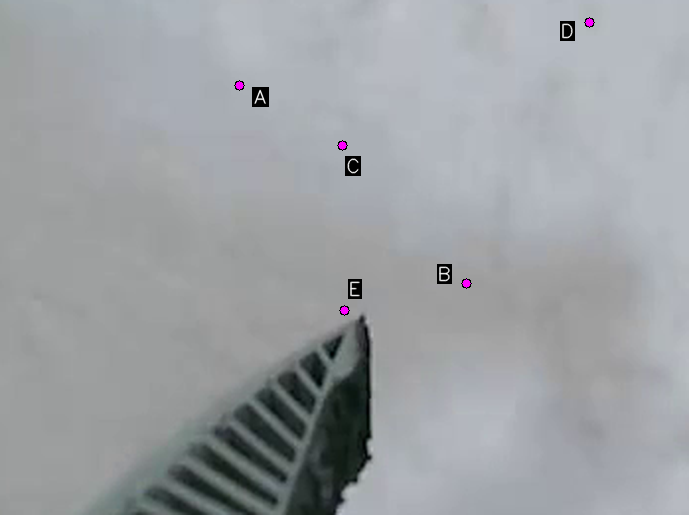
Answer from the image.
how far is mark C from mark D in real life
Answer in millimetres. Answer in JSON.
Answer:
{"value_mm": 44}
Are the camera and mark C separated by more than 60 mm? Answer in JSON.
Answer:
{"value": true}
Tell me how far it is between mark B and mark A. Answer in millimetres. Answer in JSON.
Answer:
{"value_mm": 50}
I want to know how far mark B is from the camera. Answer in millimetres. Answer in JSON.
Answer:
{"value_mm": 143}
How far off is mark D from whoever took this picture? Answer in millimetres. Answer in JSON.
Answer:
{"value_mm": 135}
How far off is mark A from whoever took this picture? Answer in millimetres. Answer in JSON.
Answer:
{"value_mm": 148}
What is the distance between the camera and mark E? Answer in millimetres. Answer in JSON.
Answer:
{"value_mm": 148}
